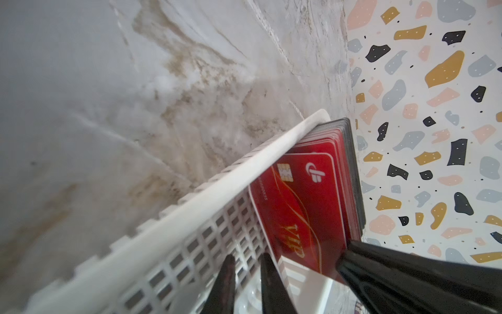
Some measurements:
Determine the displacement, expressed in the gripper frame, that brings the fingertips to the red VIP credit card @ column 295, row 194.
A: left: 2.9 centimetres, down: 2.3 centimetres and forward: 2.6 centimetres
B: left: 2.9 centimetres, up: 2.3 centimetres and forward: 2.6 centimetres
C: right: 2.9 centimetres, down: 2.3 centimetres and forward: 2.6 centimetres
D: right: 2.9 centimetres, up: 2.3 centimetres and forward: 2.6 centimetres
D
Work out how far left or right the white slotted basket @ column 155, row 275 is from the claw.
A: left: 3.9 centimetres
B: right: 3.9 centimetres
A
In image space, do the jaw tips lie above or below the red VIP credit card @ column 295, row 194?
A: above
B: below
B
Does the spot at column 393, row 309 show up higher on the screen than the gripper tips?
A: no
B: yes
A
